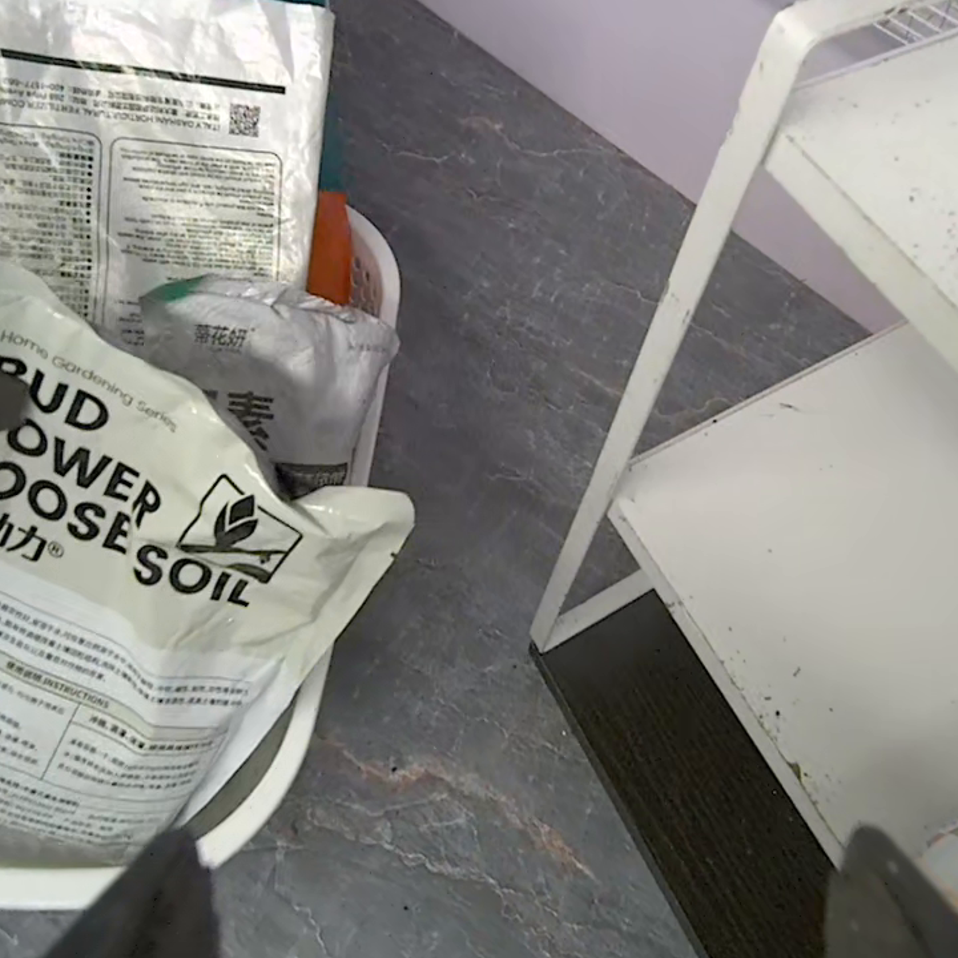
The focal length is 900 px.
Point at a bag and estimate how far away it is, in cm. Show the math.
Position in the image: (111, 607)
Edges: (32, 830), (177, 378)
Size in the image = √((177 - 32)² + (830 - 378)²) = 475 px
True size ≈ 17.9 cm
Depth = focal length · true size / size in the image = 900 · 17.9 / 475 = 33.9 cm
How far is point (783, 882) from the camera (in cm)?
43.8
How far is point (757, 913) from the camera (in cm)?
42.8
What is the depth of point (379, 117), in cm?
71.4
